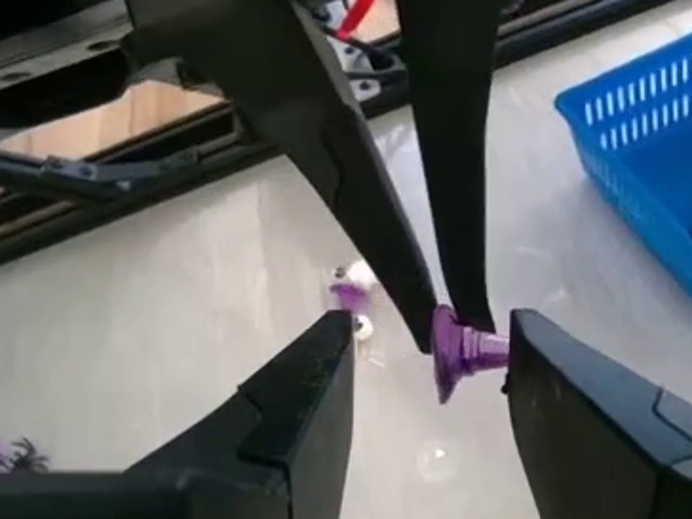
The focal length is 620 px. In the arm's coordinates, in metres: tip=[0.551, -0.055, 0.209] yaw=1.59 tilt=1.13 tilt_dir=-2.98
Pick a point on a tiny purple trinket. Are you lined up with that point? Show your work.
Tiny purple trinket: at (470, 350)
Where the gripper would land, going straight down: below the picture
Offset right in the picture ≈ 0.002 m
Offset up in the picture ≈ 0.009 m
Picture right, in the arm's axes = (cos(yaw), sin(yaw)) = (cos(1.59), sin(1.59)) = (-0.019, 1.000)
Picture up, in the arm's axes = (-sin(yaw), cos(yaw)) = (-1.000, -0.019)
Move = offset right * picture right + offset up * picture up = 0.002 * (-0.019, 1.000) + 0.009 * (-1.000, -0.019) = (-0.009, 0.002) m
New position = tip + move = (0.551, -0.055) + (-0.009, 0.002) = (0.542, -0.053) m
Distance to move = sqrt((-0.009)^2 + 0.002^2) = 0.009 m
Lined up (within 0.02 m)? 0.009 < 0.02, so yes
